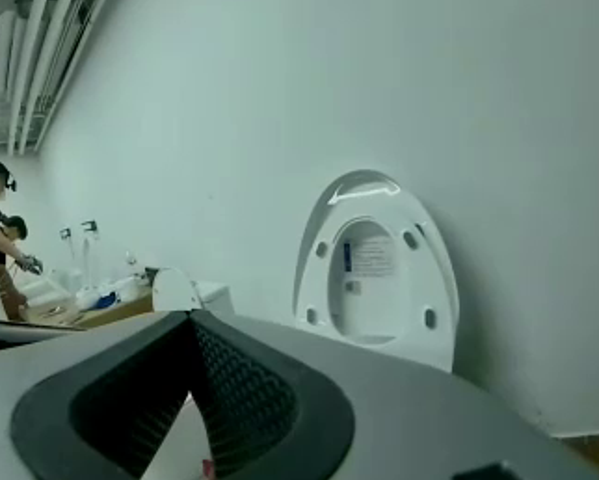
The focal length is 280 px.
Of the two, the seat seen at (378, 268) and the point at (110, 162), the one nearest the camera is the seat seen at (378, 268).
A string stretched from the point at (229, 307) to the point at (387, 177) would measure 69 centimetres.
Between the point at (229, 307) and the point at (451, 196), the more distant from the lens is the point at (229, 307).
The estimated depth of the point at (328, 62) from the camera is 78 centimetres.
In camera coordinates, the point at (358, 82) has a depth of 76 centimetres.
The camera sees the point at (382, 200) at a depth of 78 centimetres.
